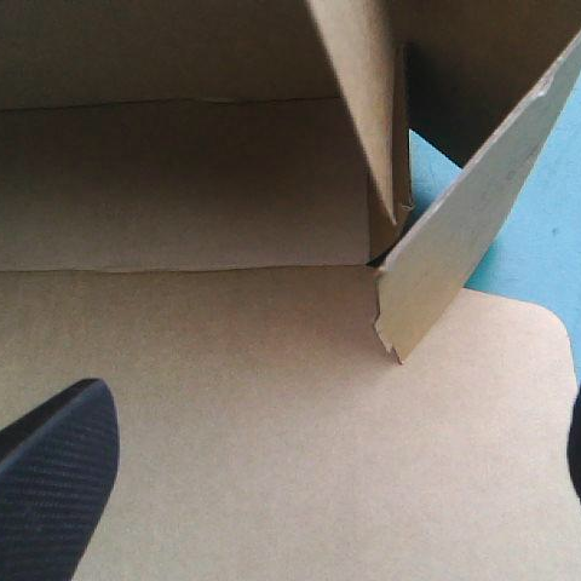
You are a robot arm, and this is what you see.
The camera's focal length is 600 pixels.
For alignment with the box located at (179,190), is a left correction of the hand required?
Yes.
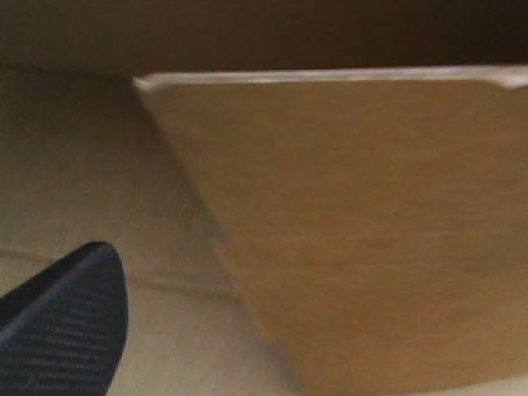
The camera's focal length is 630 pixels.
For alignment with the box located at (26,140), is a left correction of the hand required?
Yes.
